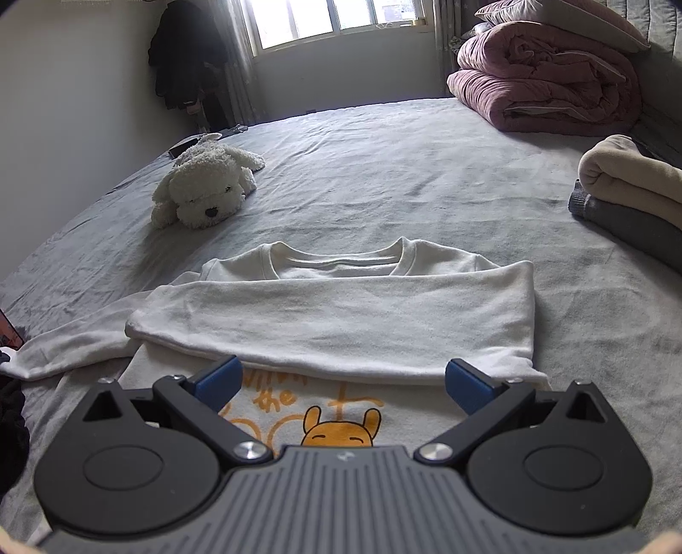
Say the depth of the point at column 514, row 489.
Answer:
Approximately 41 mm.
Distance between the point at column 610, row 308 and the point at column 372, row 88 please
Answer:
Approximately 2284 mm.
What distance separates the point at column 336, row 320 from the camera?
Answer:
Approximately 241 mm.
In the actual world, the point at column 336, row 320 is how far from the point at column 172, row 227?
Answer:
Approximately 398 mm.
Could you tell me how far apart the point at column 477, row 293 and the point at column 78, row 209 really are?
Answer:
Approximately 2019 mm.
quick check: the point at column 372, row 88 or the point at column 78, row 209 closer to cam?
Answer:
The point at column 78, row 209.
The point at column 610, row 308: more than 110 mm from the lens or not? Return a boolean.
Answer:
True
